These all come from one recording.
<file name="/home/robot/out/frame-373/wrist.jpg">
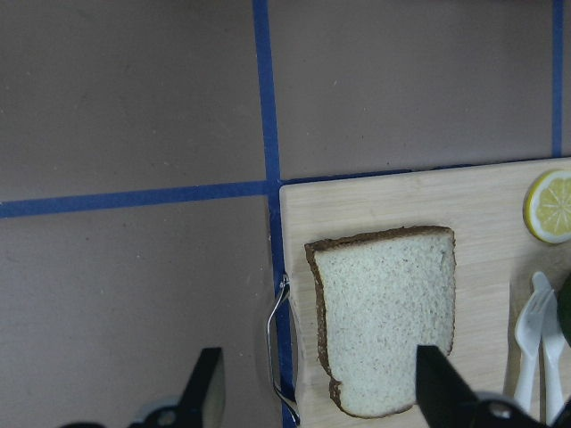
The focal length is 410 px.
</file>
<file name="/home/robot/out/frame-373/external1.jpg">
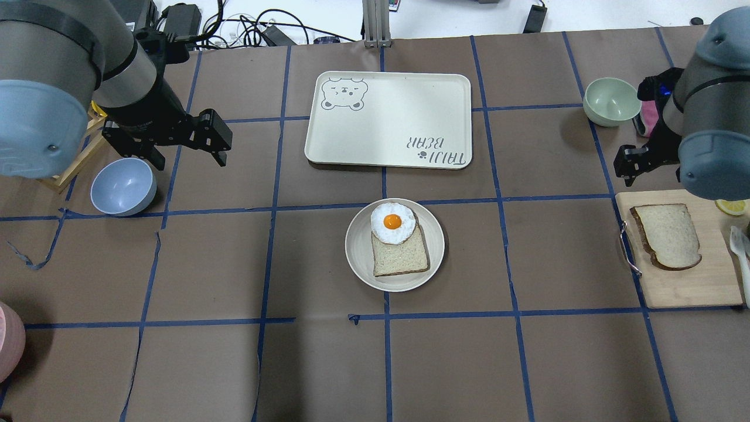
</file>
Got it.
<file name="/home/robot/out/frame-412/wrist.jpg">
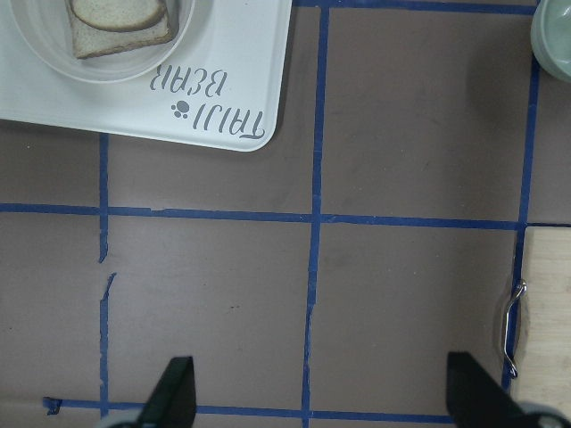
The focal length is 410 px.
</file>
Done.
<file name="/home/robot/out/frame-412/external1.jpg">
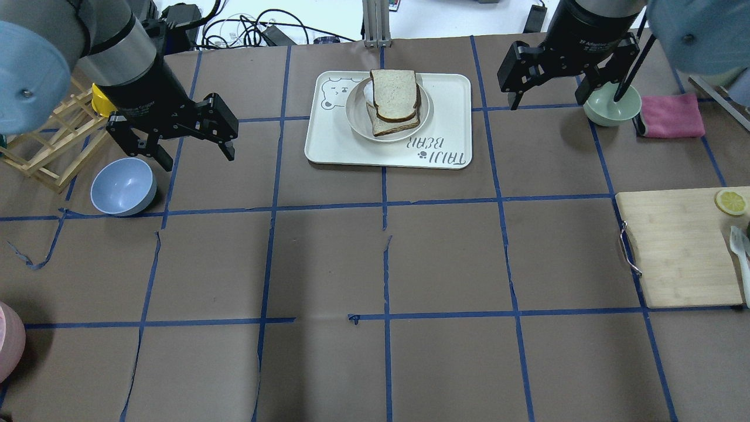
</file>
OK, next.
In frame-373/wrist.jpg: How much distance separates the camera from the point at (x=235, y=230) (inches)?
11 inches
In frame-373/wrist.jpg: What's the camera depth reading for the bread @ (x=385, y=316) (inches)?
12 inches
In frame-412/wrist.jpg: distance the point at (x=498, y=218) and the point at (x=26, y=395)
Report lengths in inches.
24 inches
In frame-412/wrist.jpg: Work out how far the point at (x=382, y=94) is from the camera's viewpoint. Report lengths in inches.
18 inches
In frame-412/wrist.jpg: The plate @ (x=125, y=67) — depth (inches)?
18 inches
